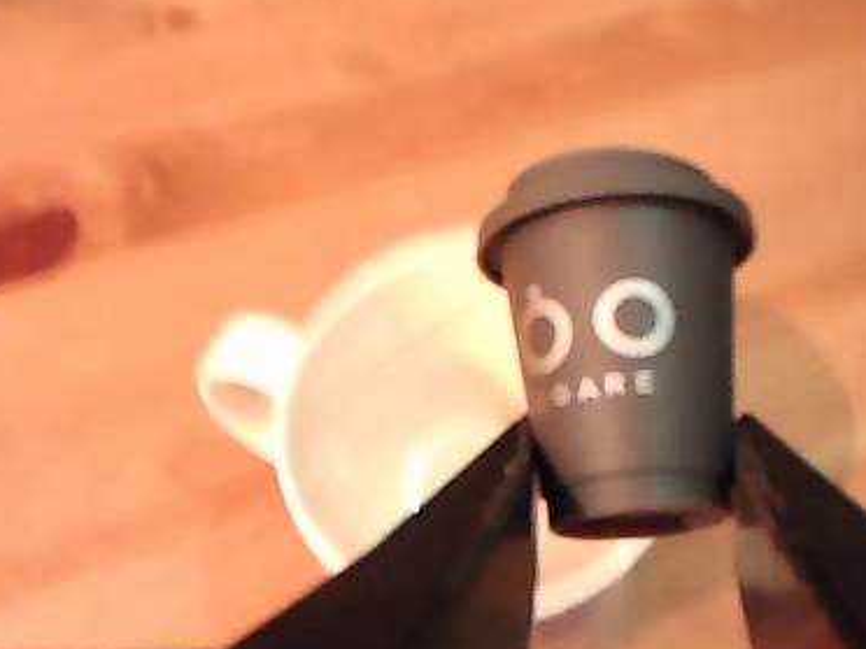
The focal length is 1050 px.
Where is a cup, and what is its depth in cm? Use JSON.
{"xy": [615, 245], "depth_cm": 12.0}
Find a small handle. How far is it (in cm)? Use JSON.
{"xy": [252, 359], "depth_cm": 22.6}
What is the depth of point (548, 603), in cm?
18.8
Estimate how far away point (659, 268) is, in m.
0.120
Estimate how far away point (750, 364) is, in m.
0.309
